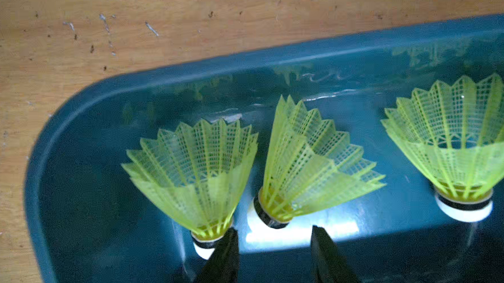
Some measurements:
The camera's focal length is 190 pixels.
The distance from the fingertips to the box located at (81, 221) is 8 centimetres.
